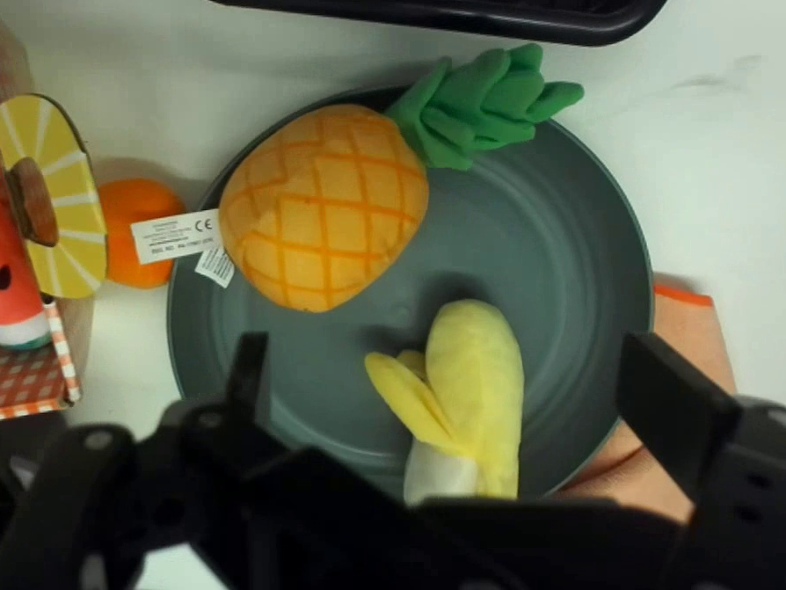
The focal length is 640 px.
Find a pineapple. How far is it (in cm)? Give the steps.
Location: (324, 197)
Edge pixels: (245, 275), (501, 49)
Size in the image = sqrt((501 - 245)^2 + (275 - 49)^2) = 341 px
True size ≈ 14.2 cm
Distance = focal length * true size / size in the image = 640 * 14.2 / 341 = 26.7 cm
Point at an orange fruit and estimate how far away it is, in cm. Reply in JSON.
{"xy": [137, 200], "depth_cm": 31.6}
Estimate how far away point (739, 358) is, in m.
0.38
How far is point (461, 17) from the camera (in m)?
0.30
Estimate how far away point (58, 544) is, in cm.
8.6
